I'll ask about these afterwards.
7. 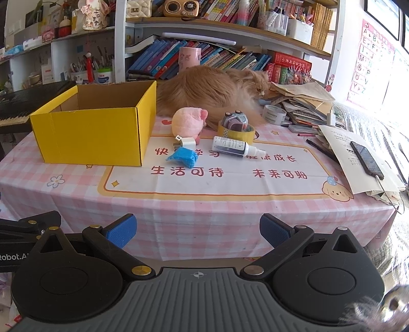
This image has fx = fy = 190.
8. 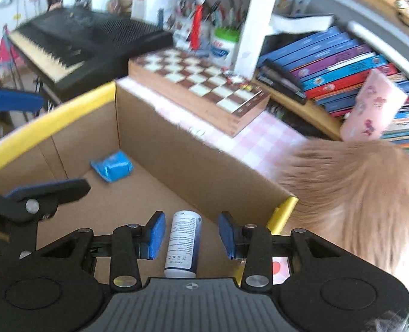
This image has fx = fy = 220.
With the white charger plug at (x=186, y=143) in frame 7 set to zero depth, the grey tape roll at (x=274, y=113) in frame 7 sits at nineteen centimetres.
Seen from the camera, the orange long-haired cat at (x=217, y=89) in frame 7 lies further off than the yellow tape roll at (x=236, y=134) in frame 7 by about eleven centimetres.
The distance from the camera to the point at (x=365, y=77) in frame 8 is thirty-five centimetres.
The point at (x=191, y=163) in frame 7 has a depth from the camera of thirty-five centimetres.
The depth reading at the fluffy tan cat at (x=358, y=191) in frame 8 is twenty-one centimetres.
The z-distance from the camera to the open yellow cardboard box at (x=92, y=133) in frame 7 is thirty centimetres.
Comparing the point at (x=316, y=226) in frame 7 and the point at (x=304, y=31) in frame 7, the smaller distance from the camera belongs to the point at (x=316, y=226) in frame 7.
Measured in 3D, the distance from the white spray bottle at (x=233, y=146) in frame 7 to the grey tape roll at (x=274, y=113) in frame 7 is twenty-nine centimetres.
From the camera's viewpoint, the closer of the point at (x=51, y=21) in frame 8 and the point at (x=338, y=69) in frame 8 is the point at (x=338, y=69) in frame 8.
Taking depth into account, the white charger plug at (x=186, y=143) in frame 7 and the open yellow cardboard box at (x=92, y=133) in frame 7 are nineteen centimetres apart.
